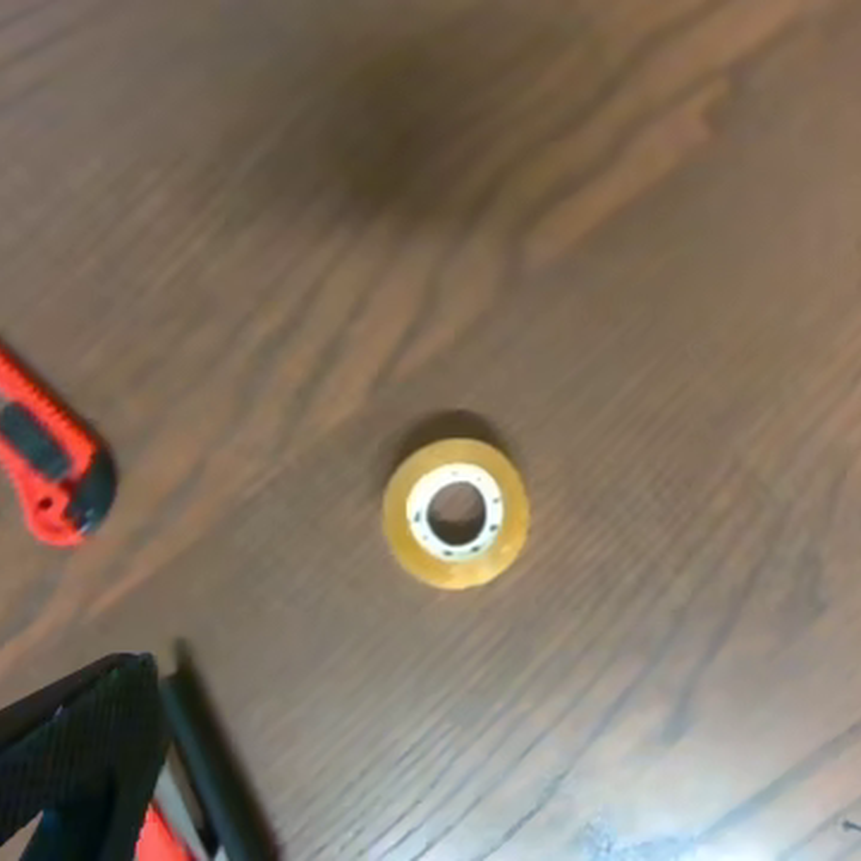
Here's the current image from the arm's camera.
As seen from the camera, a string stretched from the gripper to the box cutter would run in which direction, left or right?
left
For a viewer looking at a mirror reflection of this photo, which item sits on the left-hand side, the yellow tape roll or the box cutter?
the yellow tape roll
